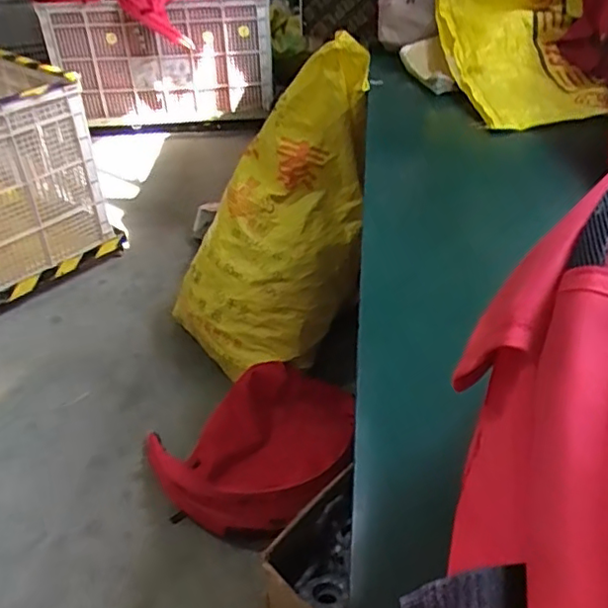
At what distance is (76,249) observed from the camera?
6.653 feet

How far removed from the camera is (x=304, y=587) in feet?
3.192

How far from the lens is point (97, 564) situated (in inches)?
48.75

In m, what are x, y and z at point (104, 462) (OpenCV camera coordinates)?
(-0.497, 0.394, 1.535)

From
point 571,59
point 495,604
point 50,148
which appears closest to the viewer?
point 495,604

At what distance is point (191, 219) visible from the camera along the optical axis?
2135 millimetres

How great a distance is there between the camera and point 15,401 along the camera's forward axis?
1597 millimetres

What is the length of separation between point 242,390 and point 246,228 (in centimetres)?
38.5

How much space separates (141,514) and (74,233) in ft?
3.509

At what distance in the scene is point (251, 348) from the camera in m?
1.496

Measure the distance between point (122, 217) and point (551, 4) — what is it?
1.644 m

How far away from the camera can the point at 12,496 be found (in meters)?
1.369

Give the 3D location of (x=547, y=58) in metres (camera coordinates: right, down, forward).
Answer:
(0.493, -0.497, 1.250)

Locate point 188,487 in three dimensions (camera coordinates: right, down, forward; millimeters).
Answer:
(-250, 397, 1331)

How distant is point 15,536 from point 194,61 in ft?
6.961

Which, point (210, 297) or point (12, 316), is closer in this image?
point (210, 297)

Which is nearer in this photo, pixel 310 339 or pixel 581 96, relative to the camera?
pixel 581 96

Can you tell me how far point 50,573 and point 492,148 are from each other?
1.164 m

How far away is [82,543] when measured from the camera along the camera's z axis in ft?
4.181

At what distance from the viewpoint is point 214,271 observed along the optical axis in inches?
58.88

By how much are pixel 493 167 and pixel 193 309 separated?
2.743 ft

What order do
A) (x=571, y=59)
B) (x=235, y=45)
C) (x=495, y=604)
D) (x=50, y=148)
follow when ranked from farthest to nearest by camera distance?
1. (x=235, y=45)
2. (x=50, y=148)
3. (x=571, y=59)
4. (x=495, y=604)
